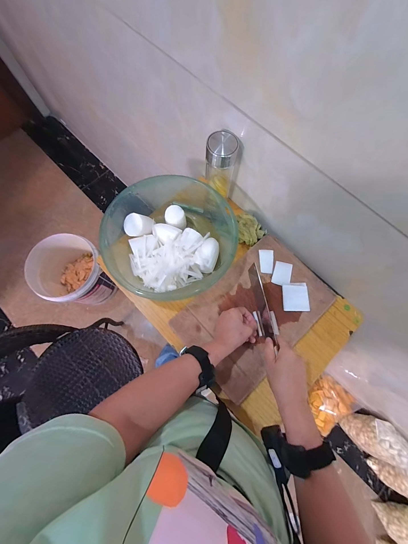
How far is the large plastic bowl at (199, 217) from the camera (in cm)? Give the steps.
Edge pixels: (98, 238), (237, 238)
Physical span ≈ 34.5 cm
Span in pixels = 237 - 98 = 139 px
Focal length ≈ 220 px
Distance = focal length × physical span / span in pixels = 220 × 34.5 / 139 = 54.6 cm
